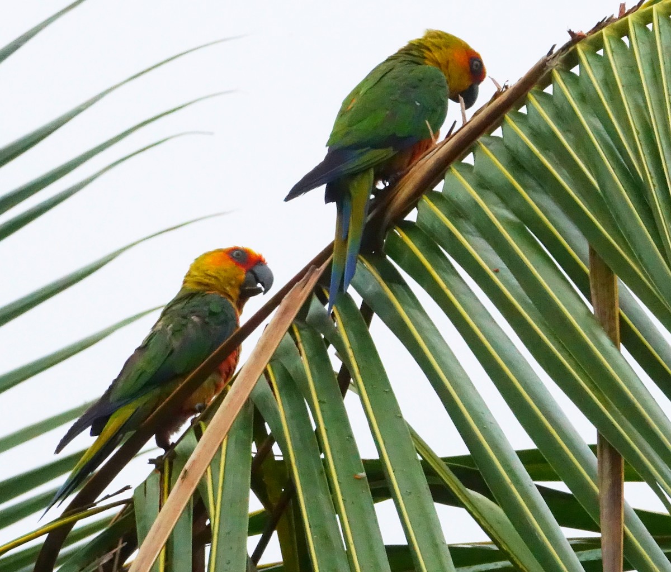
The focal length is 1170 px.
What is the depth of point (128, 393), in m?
1.058
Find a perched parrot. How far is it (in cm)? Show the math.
Pixel: (387, 132)
Opposite edges: (329, 305), (449, 36)
Size in the image = sqrt((449 - 329)^2 + (305 - 36)^2) = 295 px
True size: about 26.0 cm
Depth = focal length * true size / size in the image = 1170 * 26.0 / 295 = 103.1 cm
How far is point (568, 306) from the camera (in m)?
0.665
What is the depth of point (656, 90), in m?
0.697
